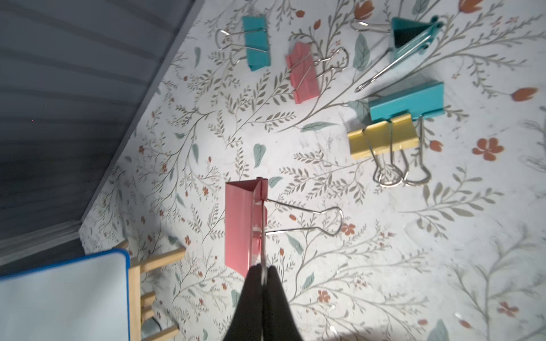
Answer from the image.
Which of the yellow clip seen at column 378, row 131 or the pink binder clip seen at column 300, row 62 leaves more empty space between itself and the bottom of the image?
=> The pink binder clip.
Which of the yellow clip seen at column 378, row 131 or the pink binder clip seen at column 300, row 62 has the larger y coordinate if y increases downward in the image?
=> The yellow clip.
If a robot used the teal binder clip seen at column 254, row 24's position as its estimate of where the yellow clip seen at column 378, row 131 is, which way would that estimate be off in the image, left or right?
=> Left.
To stop the teal binder clip seen at column 254, row 24 from being pushed sideways into the yellow clip seen at column 378, row 131, which side of the teal binder clip seen at column 254, row 24 should a stopper go on, left or right, as the camera sees it?
=> Right.
